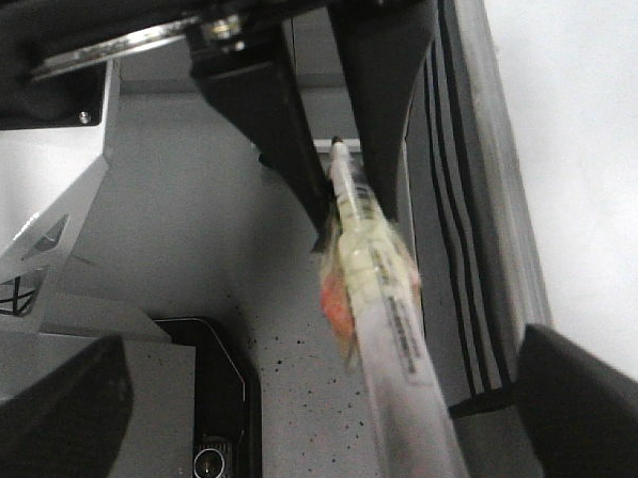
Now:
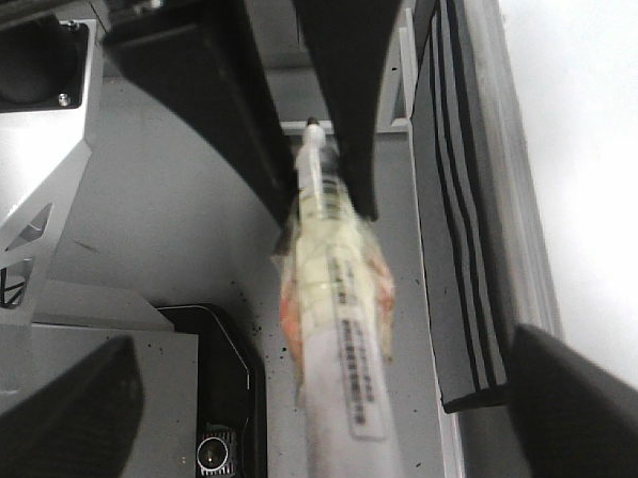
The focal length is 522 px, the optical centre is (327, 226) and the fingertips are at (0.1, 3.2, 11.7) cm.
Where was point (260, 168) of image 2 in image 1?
[306, 178]
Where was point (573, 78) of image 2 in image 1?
[560, 102]
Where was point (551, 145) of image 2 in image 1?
[541, 163]
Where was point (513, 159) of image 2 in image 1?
[507, 175]
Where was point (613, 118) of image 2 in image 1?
[597, 138]
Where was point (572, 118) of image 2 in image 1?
[559, 139]
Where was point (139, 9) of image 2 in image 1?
[227, 49]
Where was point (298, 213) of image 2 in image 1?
[338, 215]
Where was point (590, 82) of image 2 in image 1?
[575, 106]
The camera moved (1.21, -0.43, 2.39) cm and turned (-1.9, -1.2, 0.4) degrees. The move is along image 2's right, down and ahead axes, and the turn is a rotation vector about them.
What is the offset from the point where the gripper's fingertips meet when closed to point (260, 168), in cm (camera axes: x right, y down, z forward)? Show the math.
In image 1: (306, 178)
Lens distortion: small
With the camera's turn undone = (306, 178) rotated by (1.9, 1.2, -0.4) degrees = (316, 161)
Shift in x = 316 - 260 = 56 px
Pixels from centre = 316 - 327 = -11 px
Depth = (focal length * move right - pixels from centre * move ahead) / shift = (522 * 1.21 - (-11) * 2.39) / 56 = (631.62 - (-26.29)) / 56 = 657.91 / 56 = 11.7 cm
Right of the camera = (x - centre x) * depth / focal length = (260 - 327) * 11.7 / 522 = -1.5 cm
Down from the camera = (y - centre y) * depth / focal length = (168 - 226) * 11.7 / 522 = -1.3 cm
Offset = (right, down, depth) - fingertips = (-1.5, -1.3, 11.7) - (0.1, 3.2, 11.7) = (-1.6, -4.5, 0.0) cm
Is that point where the fingertips would close? no
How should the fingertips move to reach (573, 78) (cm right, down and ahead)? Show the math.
In image 1: (560, 102)
Lens distortion: small
With the camera's turn undone = (560, 102) rotated by (1.9, 1.2, -0.4) degrees = (574, 81)
Shift in y = 81 - 78 = 3 px, too small to triangulate
Depth ≈ 25.1 cm
Right of the camera = (x - centre x) * depth / focal length = (573 - 327) * 25.1 / 522 = 11.8 cm
Down from the camera = (y - centre y) * depth / focal length = (78 - 226) * 25.1 / 522 = -7.1 cm
Offset = (right, down, depth) - fingertips = (11.8, -7.1, 25.1) - (0.1, 3.2, 11.7) = (11.7, -10.3, 13.4) cm
Is that point where the fingertips would close? no
